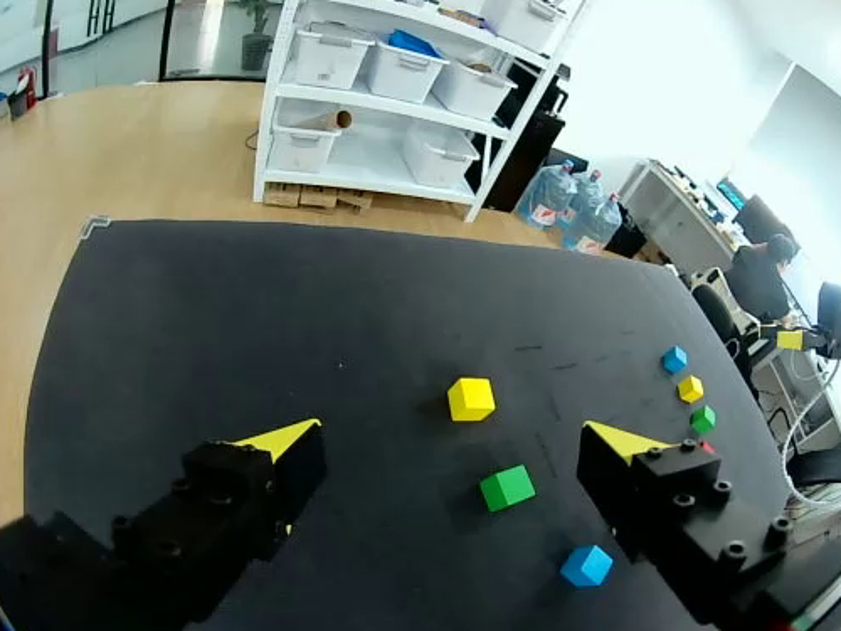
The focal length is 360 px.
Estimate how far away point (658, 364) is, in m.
0.504
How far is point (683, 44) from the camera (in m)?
1.693
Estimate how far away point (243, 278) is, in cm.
31.3
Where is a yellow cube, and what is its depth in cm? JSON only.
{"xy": [473, 399], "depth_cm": 29.8}
